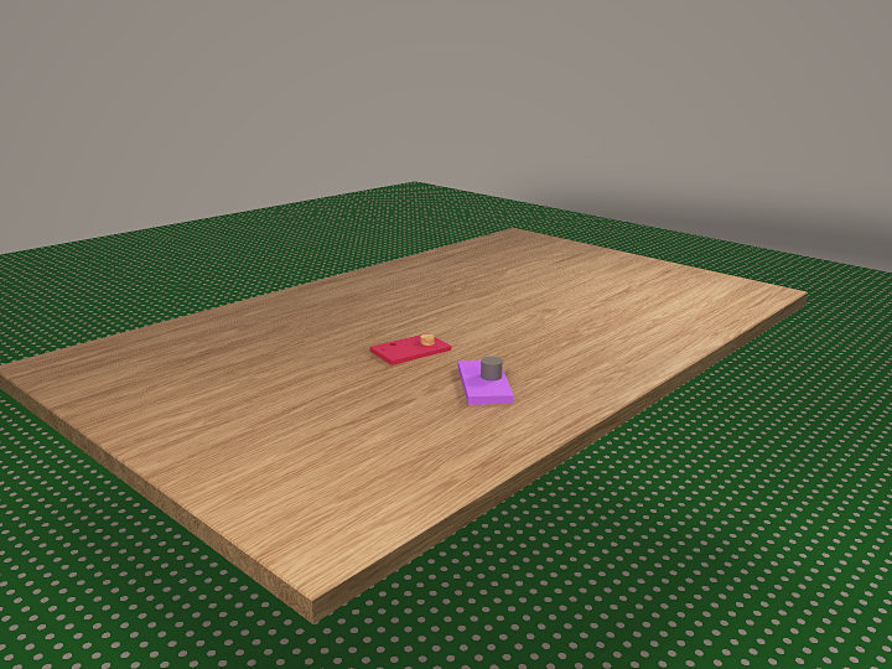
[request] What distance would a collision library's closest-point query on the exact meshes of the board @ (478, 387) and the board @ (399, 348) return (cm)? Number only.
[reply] 6.3
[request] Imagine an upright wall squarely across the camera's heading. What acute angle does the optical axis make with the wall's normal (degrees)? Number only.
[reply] 21
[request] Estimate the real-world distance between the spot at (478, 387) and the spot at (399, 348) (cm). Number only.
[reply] 18.8
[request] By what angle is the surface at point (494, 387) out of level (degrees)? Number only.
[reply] 1
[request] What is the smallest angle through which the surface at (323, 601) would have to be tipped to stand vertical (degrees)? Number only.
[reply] 1
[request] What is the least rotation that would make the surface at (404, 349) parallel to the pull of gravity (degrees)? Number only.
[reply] 89
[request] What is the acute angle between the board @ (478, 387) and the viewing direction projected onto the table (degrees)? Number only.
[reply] 6
